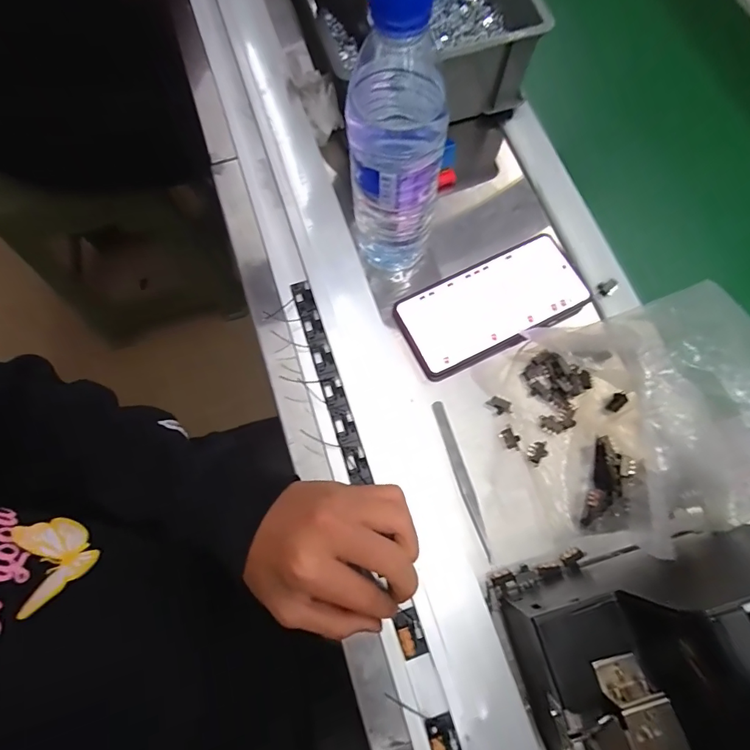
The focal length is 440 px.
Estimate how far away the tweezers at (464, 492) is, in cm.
35.7
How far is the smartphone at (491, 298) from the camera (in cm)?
39.4
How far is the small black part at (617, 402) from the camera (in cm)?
37.1
